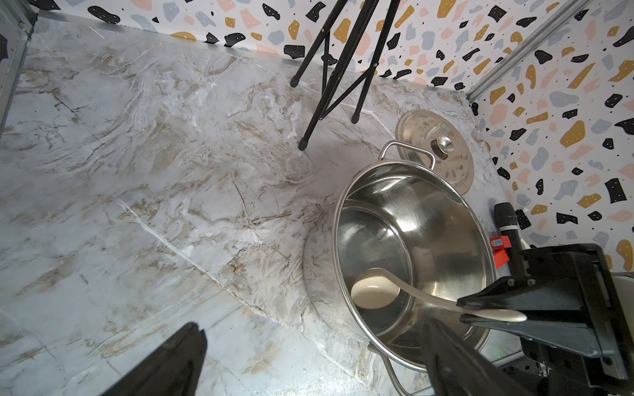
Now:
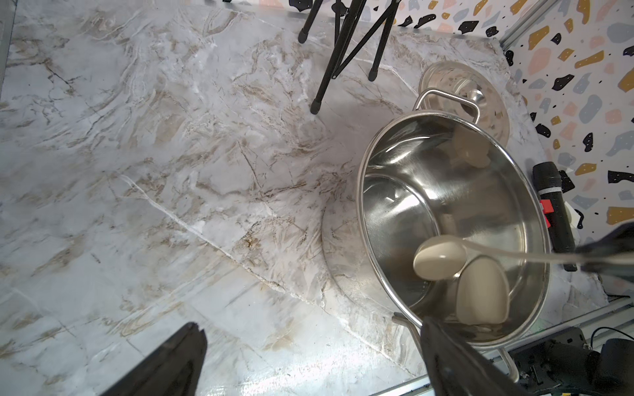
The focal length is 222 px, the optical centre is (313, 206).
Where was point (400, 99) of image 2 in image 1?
[379, 140]
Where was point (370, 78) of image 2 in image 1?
[353, 121]
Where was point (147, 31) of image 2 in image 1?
[152, 69]
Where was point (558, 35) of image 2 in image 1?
[512, 95]
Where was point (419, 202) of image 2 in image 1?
[394, 234]
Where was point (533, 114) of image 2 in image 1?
[495, 158]
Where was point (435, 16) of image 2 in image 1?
[410, 71]
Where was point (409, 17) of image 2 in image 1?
[389, 70]
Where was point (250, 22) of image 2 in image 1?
[248, 66]
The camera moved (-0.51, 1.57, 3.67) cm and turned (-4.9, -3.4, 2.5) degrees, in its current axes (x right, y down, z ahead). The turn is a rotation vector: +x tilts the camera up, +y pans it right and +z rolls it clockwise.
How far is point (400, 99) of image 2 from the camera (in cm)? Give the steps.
Same point in image 1: (379, 140)
Lens distortion: small, but non-square pixels can throw off triangulation
Depth ≈ 51.2 cm
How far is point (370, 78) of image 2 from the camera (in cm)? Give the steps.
Same point in image 1: (353, 121)
Lens distortion: small, but non-square pixels can throw off triangulation
Depth ≈ 49.7 cm
